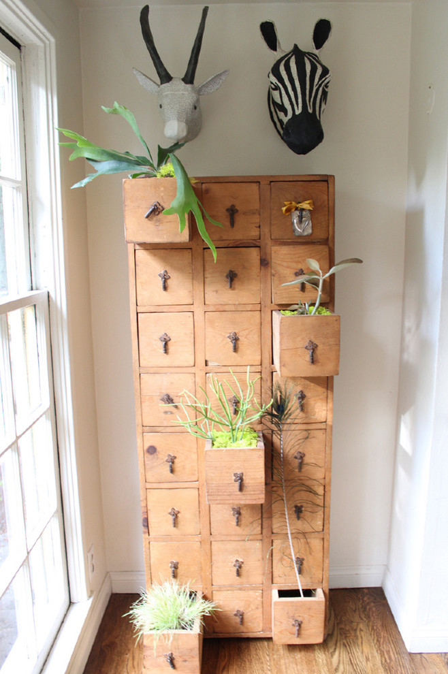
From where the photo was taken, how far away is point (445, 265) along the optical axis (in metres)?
1.77

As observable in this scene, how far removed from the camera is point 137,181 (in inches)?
65.6

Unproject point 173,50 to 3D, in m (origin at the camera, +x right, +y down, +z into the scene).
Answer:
(-0.20, -1.16, 2.02)

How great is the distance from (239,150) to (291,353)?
3.02 feet

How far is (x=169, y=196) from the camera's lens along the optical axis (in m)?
1.67

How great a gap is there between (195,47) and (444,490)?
1.88m

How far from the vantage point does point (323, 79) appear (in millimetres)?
1822

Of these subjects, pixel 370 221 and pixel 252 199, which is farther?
pixel 370 221

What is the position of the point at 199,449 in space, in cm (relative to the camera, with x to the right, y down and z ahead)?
(-10, 44, 194)

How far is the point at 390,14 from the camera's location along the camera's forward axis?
6.59ft

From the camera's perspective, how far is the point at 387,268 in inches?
85.6

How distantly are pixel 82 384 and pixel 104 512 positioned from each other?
67 cm

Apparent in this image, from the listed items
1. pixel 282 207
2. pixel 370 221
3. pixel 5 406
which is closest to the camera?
pixel 5 406

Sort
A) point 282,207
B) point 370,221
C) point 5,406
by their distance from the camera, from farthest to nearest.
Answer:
point 370,221
point 282,207
point 5,406

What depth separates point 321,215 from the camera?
1.82m

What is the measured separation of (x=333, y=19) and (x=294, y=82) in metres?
0.47

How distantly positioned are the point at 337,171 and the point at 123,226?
94 centimetres

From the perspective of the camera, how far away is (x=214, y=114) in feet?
6.75

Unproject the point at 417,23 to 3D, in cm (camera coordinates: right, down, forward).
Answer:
(76, -123, 196)

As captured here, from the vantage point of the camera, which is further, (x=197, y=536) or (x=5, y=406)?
(x=197, y=536)

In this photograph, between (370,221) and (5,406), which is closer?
(5,406)

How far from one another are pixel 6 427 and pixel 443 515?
1611mm

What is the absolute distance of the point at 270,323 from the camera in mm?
1873
